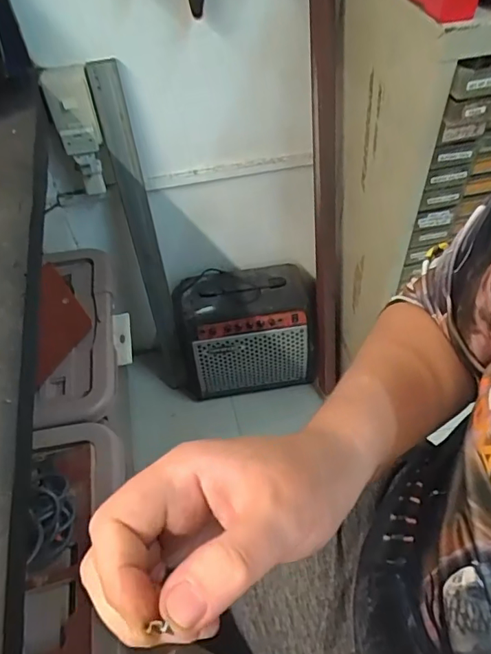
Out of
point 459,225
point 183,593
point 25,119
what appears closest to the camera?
point 183,593

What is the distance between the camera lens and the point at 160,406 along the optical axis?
1.26 meters

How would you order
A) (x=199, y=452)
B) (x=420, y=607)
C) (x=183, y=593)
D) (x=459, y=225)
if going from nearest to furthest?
(x=183, y=593) → (x=199, y=452) → (x=420, y=607) → (x=459, y=225)

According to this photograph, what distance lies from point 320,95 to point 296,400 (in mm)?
737

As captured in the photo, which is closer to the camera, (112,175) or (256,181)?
(112,175)

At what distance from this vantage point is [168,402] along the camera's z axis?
1272 millimetres

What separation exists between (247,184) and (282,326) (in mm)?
329

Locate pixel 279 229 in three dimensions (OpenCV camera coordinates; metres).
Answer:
(0.081, -0.234, 1.193)

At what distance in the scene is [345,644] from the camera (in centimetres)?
42.8

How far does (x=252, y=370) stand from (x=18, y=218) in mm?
754

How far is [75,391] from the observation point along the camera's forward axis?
0.86m

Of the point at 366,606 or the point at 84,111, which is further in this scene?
the point at 84,111

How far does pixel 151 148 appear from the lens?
126.3 centimetres

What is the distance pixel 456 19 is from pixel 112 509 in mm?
662

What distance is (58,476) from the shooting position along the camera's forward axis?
700 millimetres

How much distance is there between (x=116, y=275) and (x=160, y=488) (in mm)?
974

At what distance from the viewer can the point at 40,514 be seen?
65.1cm

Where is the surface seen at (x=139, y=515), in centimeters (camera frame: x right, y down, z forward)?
(-4.6, 8.1, 21.5)

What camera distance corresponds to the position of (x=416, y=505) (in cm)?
37.3

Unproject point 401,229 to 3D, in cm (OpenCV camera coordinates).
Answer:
(28.8, -18.0, 92.6)

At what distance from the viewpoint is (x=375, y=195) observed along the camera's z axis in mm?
882

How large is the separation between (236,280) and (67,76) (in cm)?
56.5

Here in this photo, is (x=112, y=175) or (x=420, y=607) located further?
(x=112, y=175)
